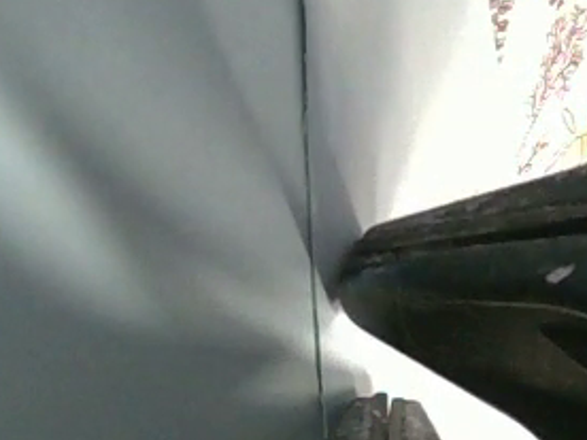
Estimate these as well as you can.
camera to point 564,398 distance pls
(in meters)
0.109 meters.
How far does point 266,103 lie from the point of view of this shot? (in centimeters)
10.5 centimeters.
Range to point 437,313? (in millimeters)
109 millimeters.
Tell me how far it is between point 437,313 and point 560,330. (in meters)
0.017 meters.
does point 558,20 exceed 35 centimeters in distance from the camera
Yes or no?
No.
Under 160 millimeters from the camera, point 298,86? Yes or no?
Yes.
